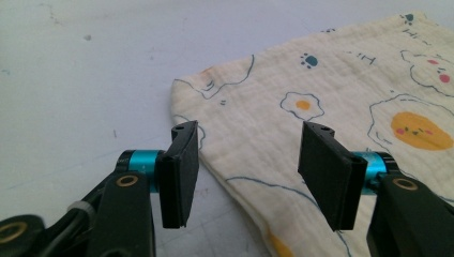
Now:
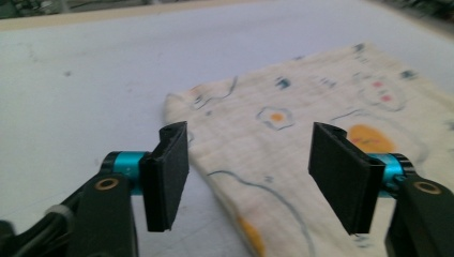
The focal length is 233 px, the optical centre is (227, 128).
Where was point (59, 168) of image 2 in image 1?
[76, 138]
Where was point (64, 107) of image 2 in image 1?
[84, 74]
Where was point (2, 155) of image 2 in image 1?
[22, 121]
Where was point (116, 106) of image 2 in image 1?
[136, 75]
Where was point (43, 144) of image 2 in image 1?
[61, 111]
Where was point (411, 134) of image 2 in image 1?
out of view
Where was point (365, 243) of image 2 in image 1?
hidden
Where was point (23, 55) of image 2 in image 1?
[44, 16]
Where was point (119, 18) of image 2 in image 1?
out of view
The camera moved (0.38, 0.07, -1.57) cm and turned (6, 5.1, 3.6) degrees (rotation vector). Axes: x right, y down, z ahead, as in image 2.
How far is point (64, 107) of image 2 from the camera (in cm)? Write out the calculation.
Same point in image 1: (84, 74)
Lens distortion: small
Without the rotation = (84, 74) rotated by (-6, -5.1, -3.6) degrees = (54, 107)
Shift in x = 54 - 64 = -10 px
Pixels from centre = 54 - 227 = -173 px
Depth = (focal length × move right - pixels from centre × move ahead) / shift = (233 × 0.38 - (-173) × (-1.57)) / (-10) = (88.54 - 271.61) / (-10) = -183.07 / (-10) = 18.3 cm
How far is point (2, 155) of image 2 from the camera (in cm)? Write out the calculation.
Same point in image 1: (22, 121)
Lens distortion: small
Without the rotation = (22, 121) rotated by (-6, -5.1, -3.6) degrees = (-19, 161)
Shift in x = -19 - 2 = -21 px
Pixels from centre = -19 - 227 = -246 px
Depth = (focal length × move right - pixels from centre × move ahead) / shift = (233 × 0.38 - (-246) × (-1.57)) / (-21) = (88.54 - 386.22) / (-21) = -297.68 / (-21) = 14.2 cm
